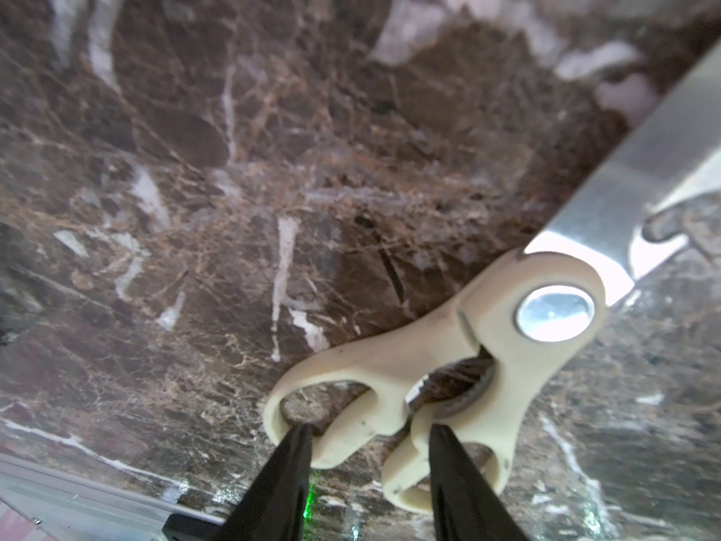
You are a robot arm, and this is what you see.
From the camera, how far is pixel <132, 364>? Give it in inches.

4.8 inches

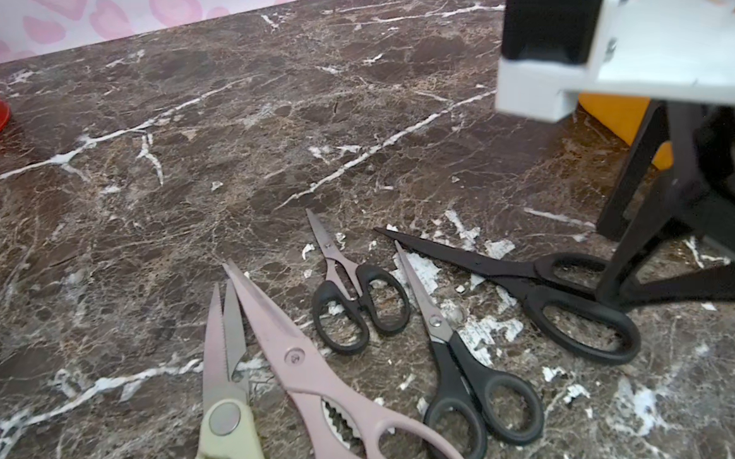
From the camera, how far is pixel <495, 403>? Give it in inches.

8.8 inches

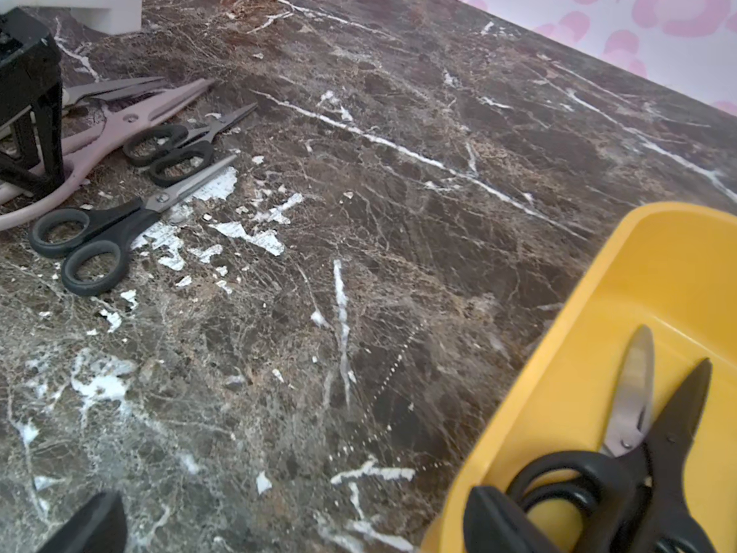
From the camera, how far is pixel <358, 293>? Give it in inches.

9.5 inches

